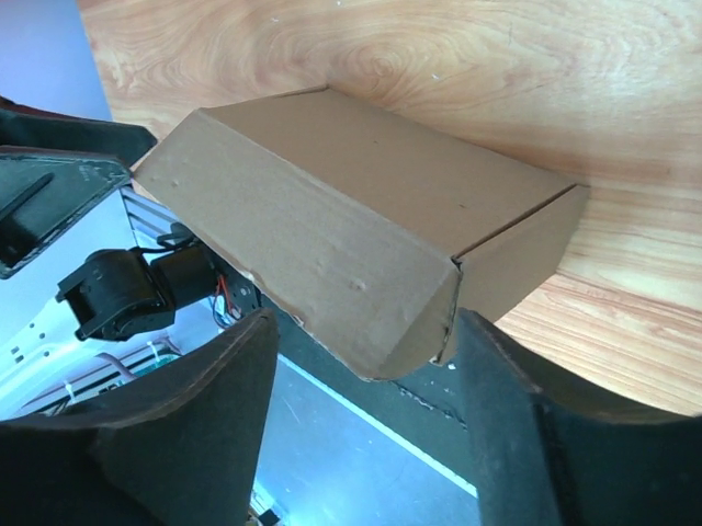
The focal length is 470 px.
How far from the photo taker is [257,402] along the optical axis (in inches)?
4.58

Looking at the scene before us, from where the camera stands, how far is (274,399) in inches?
22.83

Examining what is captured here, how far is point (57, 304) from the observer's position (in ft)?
1.539

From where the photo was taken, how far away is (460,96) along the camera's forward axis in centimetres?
23.6

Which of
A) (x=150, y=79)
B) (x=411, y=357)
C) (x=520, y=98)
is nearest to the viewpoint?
(x=411, y=357)

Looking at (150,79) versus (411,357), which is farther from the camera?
(150,79)

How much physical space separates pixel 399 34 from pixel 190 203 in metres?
0.141

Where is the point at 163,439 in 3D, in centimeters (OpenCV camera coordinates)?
(-2.6, 2.5, 6.6)

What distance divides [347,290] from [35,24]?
0.691 m

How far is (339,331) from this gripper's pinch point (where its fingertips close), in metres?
0.016

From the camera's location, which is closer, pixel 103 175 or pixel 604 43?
pixel 604 43

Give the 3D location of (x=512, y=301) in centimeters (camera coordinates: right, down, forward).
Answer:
(7.2, 1.7, 20.6)

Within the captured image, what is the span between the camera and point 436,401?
0.339 m

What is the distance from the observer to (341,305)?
167 millimetres

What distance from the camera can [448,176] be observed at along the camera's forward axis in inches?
8.12

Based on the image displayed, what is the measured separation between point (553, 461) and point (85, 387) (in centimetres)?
76.3

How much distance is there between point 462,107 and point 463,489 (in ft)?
0.909

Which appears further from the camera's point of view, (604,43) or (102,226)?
(102,226)

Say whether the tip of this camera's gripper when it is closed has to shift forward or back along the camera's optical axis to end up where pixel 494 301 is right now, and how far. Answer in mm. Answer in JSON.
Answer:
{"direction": "forward", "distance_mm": 40}

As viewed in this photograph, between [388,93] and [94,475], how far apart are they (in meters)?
0.254

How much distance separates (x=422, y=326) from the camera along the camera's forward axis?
0.159m

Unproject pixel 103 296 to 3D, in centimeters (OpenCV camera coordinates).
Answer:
(-23.8, 3.2, 46.0)

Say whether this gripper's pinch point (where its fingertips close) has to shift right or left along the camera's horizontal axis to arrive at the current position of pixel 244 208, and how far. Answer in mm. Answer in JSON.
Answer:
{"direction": "left", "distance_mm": 45}

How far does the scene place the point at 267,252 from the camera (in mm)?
190

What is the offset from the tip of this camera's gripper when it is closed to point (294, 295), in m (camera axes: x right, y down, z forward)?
(-0.020, -0.005, 0.027)

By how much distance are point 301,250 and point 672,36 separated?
15.5 cm

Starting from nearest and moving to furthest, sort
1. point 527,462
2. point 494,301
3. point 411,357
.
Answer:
point 527,462 → point 411,357 → point 494,301
